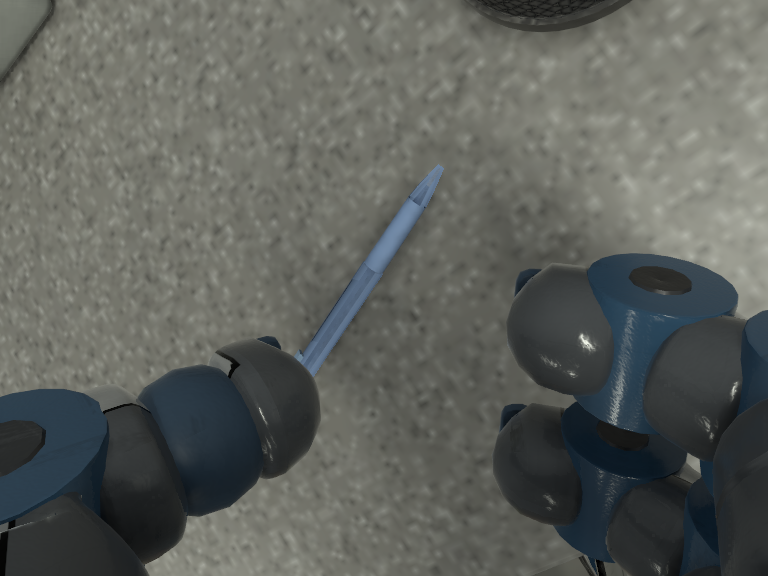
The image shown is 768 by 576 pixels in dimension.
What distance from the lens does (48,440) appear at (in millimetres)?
75

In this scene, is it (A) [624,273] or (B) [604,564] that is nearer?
(A) [624,273]

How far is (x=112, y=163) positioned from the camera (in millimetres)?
259

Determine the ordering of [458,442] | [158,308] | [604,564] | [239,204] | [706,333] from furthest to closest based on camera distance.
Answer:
[604,564]
[158,308]
[239,204]
[458,442]
[706,333]

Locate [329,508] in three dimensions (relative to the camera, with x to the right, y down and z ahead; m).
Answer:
(-0.023, 0.094, 0.241)

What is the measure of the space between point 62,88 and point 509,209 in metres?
0.215

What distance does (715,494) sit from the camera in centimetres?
6.6

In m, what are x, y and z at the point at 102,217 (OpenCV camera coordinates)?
(-0.132, -0.033, 0.266)

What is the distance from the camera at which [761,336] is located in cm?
7.1

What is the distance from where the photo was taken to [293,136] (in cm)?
22.2

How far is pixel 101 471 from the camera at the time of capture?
0.244 feet

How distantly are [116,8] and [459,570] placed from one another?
27.5 centimetres

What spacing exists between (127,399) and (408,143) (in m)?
0.147

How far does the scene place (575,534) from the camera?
10.3cm

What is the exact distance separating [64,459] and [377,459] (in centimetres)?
16.8

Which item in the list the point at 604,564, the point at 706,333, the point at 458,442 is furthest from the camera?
the point at 604,564

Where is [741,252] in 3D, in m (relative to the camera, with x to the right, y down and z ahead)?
(0.108, -0.011, 0.171)

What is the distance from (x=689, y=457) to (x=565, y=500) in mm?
111

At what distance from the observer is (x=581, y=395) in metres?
0.091

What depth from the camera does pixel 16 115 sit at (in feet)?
0.911

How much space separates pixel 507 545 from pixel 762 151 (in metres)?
0.158

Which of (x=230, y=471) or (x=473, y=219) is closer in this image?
(x=230, y=471)
